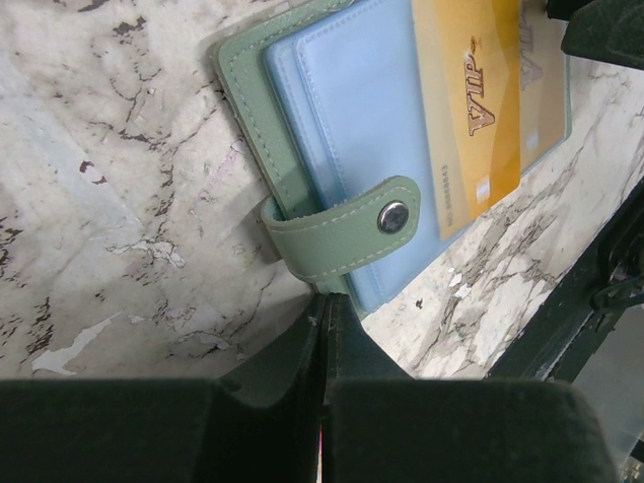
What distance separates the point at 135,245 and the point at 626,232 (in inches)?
13.14

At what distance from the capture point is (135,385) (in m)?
0.03

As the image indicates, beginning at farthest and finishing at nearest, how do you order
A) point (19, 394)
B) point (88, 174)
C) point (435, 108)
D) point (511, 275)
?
point (511, 275), point (435, 108), point (88, 174), point (19, 394)

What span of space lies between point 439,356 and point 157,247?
150mm

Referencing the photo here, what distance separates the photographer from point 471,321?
22.0 centimetres

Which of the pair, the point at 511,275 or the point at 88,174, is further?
the point at 511,275

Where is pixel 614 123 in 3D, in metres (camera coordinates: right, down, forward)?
(0.179, -0.073, 0.258)

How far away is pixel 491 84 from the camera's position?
6.19 inches

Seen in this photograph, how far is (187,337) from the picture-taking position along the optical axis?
0.411ft

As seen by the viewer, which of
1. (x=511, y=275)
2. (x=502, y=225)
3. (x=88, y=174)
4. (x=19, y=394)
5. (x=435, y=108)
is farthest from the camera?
(x=511, y=275)

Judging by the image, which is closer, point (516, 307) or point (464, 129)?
point (464, 129)

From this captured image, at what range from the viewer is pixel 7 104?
0.09 metres

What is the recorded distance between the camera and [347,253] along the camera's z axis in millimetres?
115

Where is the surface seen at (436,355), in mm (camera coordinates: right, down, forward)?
(56, 55, 209)

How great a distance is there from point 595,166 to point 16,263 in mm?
289

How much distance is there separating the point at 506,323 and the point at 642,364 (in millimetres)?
389

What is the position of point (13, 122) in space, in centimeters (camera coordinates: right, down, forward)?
(-6.0, -2.3, 8.9)

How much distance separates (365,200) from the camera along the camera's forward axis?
11.0 centimetres

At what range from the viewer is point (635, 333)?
43.0cm

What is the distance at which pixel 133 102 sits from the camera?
100 mm

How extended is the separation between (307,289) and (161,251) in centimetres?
5.1

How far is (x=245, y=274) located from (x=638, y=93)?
11.13 inches

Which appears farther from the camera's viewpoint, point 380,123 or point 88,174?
point 380,123
